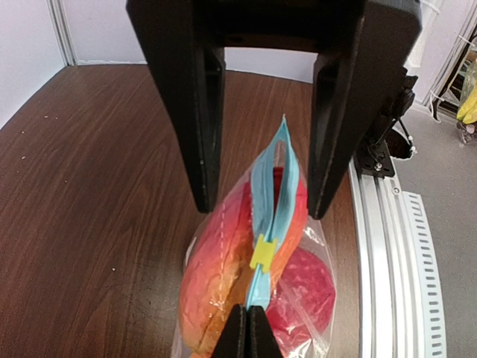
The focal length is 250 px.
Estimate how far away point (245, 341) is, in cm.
7.2
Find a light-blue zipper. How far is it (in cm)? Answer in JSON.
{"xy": [270, 227], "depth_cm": 10.4}
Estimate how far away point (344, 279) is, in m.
0.254
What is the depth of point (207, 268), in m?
0.108
